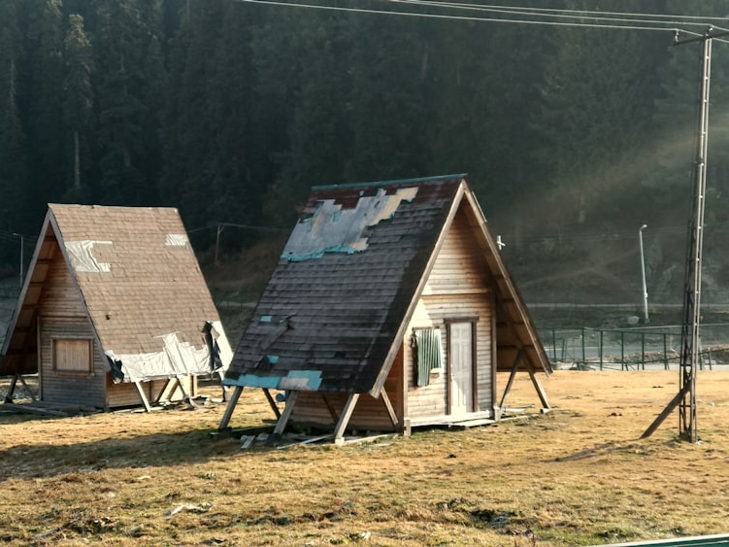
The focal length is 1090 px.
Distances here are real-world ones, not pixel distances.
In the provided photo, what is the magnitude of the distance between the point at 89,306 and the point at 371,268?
10.0m

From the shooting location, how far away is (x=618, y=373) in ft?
137

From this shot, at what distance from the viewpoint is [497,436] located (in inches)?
929

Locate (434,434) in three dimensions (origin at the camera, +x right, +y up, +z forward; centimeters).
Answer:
(152, -350, 2373)

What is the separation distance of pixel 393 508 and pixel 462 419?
28.5 feet

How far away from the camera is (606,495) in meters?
17.0

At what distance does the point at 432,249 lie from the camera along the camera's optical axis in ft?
77.5

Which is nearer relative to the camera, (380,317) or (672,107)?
(380,317)

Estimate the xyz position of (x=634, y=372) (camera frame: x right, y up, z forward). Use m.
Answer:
(10.32, -3.79, 41.79)

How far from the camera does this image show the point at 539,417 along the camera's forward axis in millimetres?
26767

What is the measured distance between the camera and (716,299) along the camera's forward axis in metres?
67.4

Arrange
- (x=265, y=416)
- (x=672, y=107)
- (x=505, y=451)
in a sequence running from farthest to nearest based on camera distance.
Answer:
1. (x=672, y=107)
2. (x=265, y=416)
3. (x=505, y=451)

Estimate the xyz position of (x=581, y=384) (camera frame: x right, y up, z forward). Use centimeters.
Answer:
(729, -371, 3665)

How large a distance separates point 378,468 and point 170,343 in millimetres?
13395

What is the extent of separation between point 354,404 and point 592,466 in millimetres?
5690

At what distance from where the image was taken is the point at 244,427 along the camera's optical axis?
25.7m

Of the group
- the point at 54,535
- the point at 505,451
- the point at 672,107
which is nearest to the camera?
the point at 54,535

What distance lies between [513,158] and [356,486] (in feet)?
207

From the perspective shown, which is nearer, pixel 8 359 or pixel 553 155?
pixel 8 359

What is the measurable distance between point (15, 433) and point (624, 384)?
64.5ft

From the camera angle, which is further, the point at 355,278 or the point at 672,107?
the point at 672,107

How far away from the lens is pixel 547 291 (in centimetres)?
7530

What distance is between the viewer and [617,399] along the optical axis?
3092 cm
